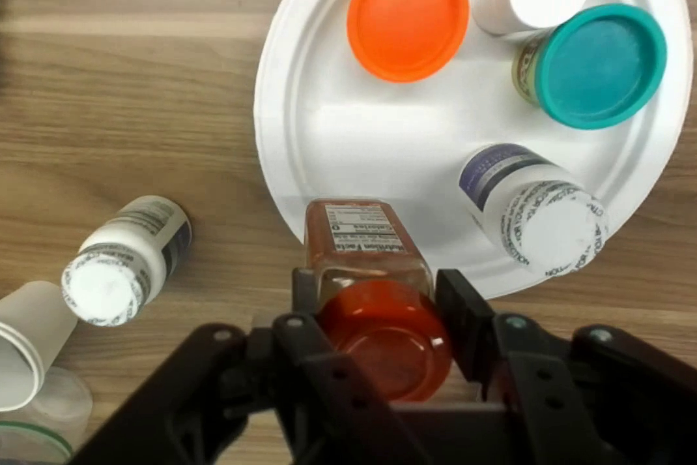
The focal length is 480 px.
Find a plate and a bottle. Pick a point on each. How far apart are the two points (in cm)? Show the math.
Plate: at (365, 137), depth ≈ 27.4 cm
Bottle: at (130, 255), depth ≈ 22.9 cm
Gap in the image plane ≈ 13.6 cm
Depth gap = 27.4 − 22.9 = 4.5 cm
Distance = √(gap in the image plane² + depth gap²) = √(13.6² + 4.5²) = 14.3 cm
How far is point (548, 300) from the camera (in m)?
0.30
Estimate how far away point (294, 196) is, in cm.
27.0
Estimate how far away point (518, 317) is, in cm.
12.7
